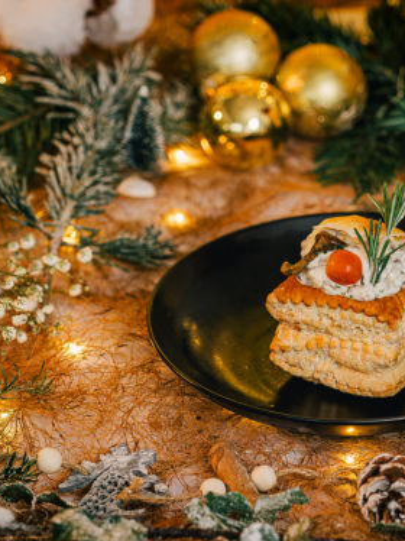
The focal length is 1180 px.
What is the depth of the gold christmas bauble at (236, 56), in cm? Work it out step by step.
Edge pixels: (192, 58), (278, 39)
Real size ≈ 6.1 cm
Size in pixels = √((278 − 192)² + (58 − 39)²) = 88 px
Depth = focal length × real size / size in pixels = 1180 × 6.1 / 88 = 81.8 cm
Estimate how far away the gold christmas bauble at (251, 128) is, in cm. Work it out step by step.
Edge pixels: (245, 76), (245, 169)
Real size ≈ 6.1 cm
Size in pixels = 169 − 76 = 93 px
Depth = focal length × real size / size in pixels = 1180 × 6.1 / 93 = 77.4 cm
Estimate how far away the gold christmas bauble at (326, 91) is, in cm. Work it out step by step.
Edge pixels: (320, 43), (320, 139)
Real size ≈ 6.5 cm
Size in pixels = 139 − 43 = 96 px
Depth = focal length × real size / size in pixels = 1180 × 6.5 / 96 = 79.9 cm
